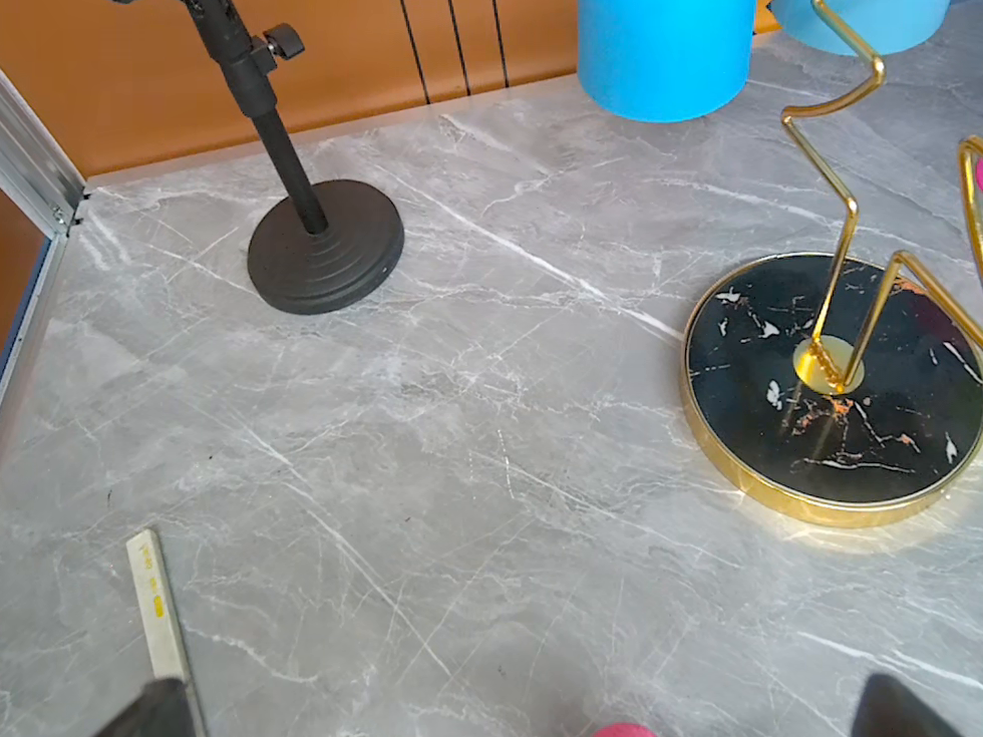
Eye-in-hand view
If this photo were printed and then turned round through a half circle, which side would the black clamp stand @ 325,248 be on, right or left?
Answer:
right
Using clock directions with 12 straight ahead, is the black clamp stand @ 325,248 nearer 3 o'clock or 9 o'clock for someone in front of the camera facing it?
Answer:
3 o'clock
